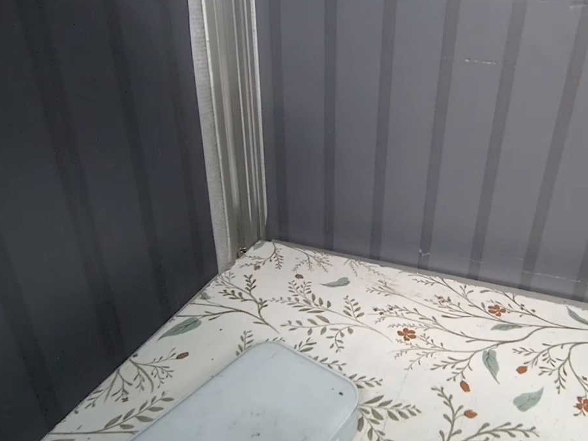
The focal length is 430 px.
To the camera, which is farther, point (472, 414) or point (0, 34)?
point (0, 34)

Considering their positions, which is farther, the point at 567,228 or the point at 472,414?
the point at 567,228

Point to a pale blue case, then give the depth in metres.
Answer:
(255, 430), 0.253 metres

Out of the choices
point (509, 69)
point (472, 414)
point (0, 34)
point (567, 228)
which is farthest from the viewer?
point (567, 228)

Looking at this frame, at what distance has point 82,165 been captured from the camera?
35.9 centimetres

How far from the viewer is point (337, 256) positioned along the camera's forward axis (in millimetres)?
459

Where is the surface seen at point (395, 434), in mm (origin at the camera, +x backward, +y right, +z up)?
(-272, 66, -130)

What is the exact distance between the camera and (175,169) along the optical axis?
44.6 centimetres

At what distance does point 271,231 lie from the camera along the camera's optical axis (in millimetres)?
544

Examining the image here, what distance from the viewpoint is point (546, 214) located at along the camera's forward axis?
384mm

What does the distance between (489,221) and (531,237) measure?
0.150 ft

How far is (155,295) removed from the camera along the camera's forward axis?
0.45 metres

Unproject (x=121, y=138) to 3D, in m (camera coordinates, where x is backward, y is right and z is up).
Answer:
(-0.386, -0.127, 0.059)

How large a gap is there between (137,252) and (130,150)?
0.08 m

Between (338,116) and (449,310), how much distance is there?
213mm

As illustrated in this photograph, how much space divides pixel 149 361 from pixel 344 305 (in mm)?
153

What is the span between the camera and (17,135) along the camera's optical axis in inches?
12.45

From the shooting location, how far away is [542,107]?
1.157ft
